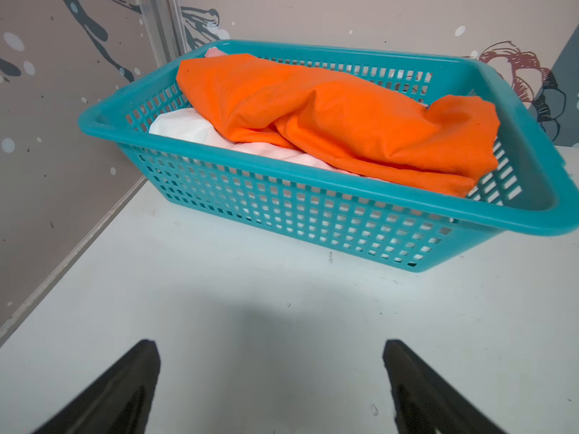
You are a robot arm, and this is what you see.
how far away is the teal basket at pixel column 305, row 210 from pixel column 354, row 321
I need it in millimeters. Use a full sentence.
In the real scene, pixel column 354, row 321 and the teal basket at pixel column 305, row 210 are separated by 90 mm, point to point.

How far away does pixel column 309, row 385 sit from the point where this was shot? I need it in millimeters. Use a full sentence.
From the viewpoint of this photo, pixel column 309, row 385 is 166 mm away.

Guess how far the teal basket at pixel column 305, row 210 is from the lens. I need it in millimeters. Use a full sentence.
The teal basket at pixel column 305, row 210 appears at a camera distance of 196 mm.

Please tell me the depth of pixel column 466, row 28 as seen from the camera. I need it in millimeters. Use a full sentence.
The distance between the lens and pixel column 466, row 28 is 334 mm.

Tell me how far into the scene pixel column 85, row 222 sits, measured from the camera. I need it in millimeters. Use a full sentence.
The scene depth at pixel column 85, row 222 is 290 mm.

